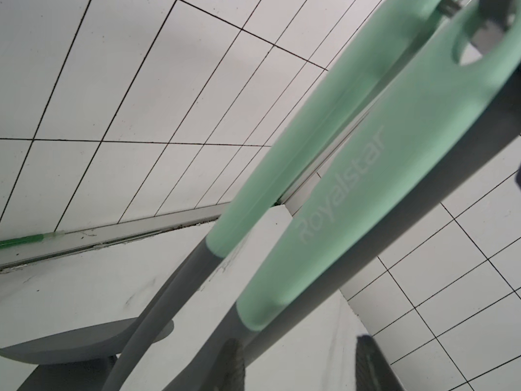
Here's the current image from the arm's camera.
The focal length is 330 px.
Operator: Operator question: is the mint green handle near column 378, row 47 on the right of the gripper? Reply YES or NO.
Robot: YES.
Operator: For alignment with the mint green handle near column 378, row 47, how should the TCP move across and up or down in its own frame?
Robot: Move 21 millimeters right and 75 millimeters up.
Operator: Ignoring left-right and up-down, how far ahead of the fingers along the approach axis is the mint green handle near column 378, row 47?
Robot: Around 26 millimeters forward.
